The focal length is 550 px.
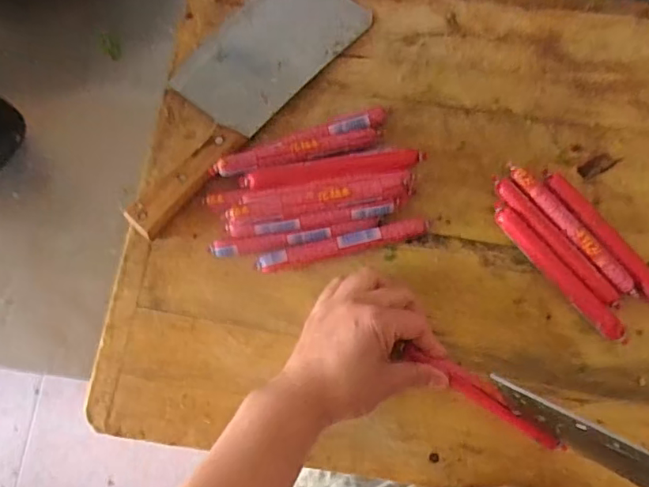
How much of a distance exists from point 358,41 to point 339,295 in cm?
23.7

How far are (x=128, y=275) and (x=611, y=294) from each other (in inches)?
15.11

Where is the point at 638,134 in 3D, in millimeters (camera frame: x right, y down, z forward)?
(277, -96, 479)

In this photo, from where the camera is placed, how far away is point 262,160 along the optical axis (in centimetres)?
45.0

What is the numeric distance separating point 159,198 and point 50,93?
0.696ft

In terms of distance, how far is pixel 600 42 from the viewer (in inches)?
19.68

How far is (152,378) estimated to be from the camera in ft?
1.395

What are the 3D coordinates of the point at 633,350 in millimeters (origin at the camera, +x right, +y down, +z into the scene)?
(244, 85, 429)

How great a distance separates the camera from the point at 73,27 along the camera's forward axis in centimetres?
58.0

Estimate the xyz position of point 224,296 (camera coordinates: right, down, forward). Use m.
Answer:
(-0.080, 0.043, 0.446)

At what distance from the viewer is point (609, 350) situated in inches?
16.83

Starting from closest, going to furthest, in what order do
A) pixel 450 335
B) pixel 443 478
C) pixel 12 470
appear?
1. pixel 443 478
2. pixel 450 335
3. pixel 12 470

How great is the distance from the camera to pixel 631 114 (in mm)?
485

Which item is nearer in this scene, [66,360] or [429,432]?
[429,432]

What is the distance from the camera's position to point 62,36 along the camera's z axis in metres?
0.583

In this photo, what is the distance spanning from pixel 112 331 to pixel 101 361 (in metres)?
0.024

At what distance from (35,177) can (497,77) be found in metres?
0.443

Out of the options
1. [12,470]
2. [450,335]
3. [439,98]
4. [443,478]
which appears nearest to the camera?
[443,478]

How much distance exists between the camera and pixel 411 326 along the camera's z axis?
0.395m

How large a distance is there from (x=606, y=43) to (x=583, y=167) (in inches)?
4.90

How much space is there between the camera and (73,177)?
535 mm

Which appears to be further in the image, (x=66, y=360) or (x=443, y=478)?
(x=66, y=360)

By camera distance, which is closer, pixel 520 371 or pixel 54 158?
pixel 520 371
